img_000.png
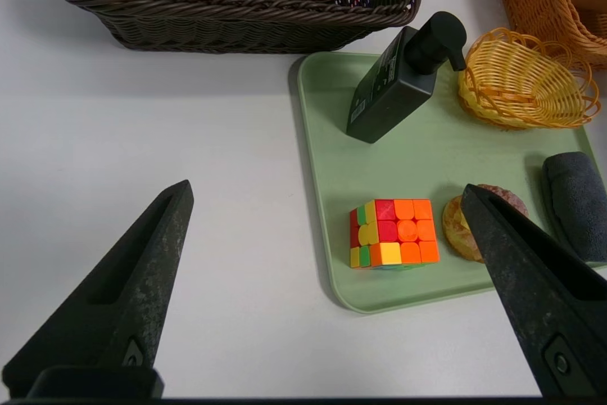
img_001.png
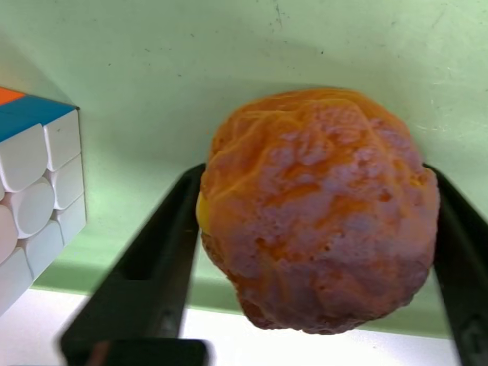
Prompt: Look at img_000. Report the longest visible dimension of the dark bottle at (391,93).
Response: 0.136 m

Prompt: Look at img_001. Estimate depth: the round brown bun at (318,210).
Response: 0.072 m

